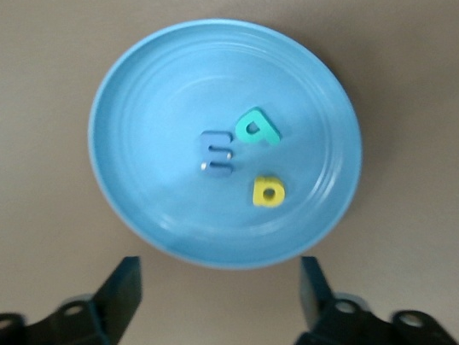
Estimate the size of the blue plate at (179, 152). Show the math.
Real size ≈ 19.4 cm
Edges: (95, 100), (355, 186)
Apparent size = sqrt((355 - 95)^2 + (186 - 100)^2) = 274 px
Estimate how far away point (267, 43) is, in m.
0.213
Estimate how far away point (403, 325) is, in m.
0.098
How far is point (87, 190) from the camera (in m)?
0.294
